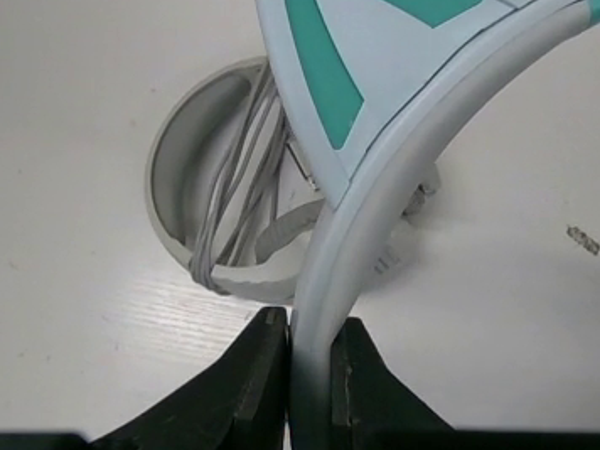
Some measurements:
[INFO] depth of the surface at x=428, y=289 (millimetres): 524
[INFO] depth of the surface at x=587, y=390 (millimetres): 494
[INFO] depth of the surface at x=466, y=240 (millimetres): 528
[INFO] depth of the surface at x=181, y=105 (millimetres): 528
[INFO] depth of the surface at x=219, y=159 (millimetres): 544
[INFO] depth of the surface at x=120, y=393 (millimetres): 533
